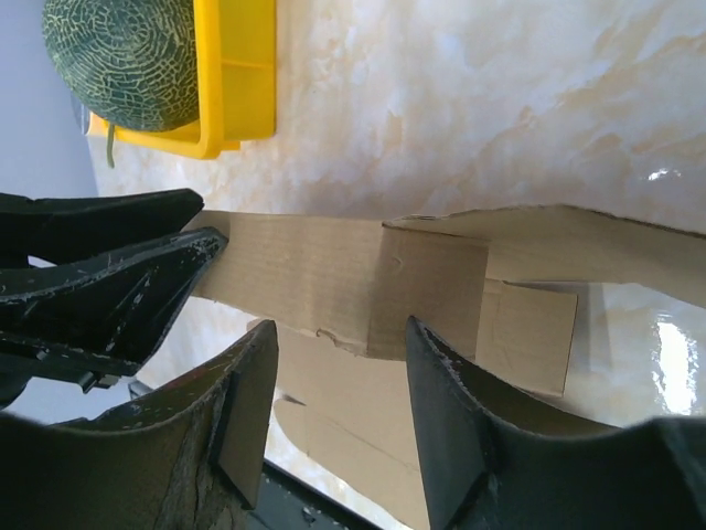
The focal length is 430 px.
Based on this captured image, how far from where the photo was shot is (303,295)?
0.176 meters

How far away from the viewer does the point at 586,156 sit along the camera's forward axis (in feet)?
0.574

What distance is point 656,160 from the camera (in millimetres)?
158

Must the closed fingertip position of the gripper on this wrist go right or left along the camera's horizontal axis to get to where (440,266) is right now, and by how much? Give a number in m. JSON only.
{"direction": "right", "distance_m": 0.036}

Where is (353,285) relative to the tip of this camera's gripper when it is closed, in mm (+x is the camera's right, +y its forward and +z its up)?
(4, 8, 14)

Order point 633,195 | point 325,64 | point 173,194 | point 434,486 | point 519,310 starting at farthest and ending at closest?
point 325,64, point 173,194, point 519,310, point 633,195, point 434,486

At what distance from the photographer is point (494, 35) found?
193 mm

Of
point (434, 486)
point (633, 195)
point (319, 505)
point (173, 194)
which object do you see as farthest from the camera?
point (319, 505)

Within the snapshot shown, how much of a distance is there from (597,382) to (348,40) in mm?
228

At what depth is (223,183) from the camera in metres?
0.403

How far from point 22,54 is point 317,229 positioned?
2.746 feet

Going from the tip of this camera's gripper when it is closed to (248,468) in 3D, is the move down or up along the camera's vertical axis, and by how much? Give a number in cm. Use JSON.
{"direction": "down", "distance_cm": 2.7}

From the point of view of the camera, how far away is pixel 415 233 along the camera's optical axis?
0.153 m

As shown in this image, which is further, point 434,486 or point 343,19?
point 343,19

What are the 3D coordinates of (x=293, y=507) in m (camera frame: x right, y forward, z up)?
(-0.057, 0.415, -0.231)

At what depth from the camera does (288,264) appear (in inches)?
7.29

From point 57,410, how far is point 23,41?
62.9cm

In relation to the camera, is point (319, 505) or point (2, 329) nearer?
point (2, 329)

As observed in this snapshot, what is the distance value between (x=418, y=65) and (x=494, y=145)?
0.062 meters

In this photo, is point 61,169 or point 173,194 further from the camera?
point 61,169

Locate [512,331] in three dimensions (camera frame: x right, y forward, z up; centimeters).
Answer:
(7.7, 20.7, -3.0)

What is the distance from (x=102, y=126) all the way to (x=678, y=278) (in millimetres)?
644

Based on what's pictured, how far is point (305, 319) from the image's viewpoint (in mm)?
174

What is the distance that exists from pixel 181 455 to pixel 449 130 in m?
0.199

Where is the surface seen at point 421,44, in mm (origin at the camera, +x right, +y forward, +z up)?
(36, 221, 115)

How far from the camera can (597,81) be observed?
0.167 metres

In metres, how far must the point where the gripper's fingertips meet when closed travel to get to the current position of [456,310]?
0.045
